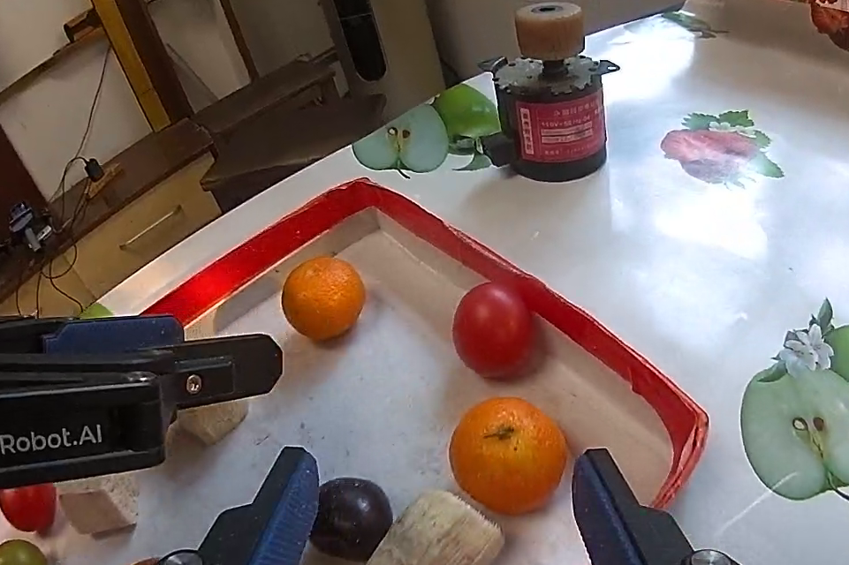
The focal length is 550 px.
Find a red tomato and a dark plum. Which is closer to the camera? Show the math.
Red tomato: at (494, 326), depth ≈ 18.4 cm
Dark plum: at (356, 513), depth ≈ 15.2 cm
Comparison: 15.2 < 18.4
Closer to the camera: dark plum
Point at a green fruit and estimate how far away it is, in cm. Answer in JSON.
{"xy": [813, 437], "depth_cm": 15.4}
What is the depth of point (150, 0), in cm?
143.8
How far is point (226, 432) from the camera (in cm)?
20.7
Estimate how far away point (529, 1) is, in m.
1.529
